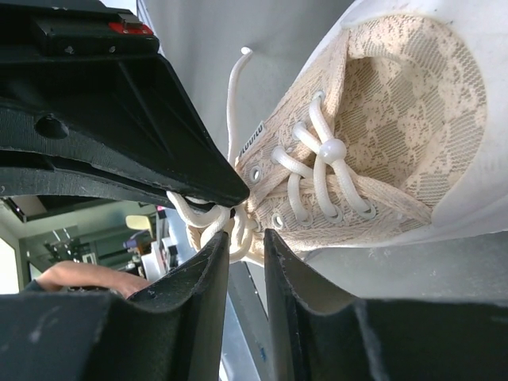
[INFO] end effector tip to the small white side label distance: 0.05m
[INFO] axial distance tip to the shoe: 0.01m
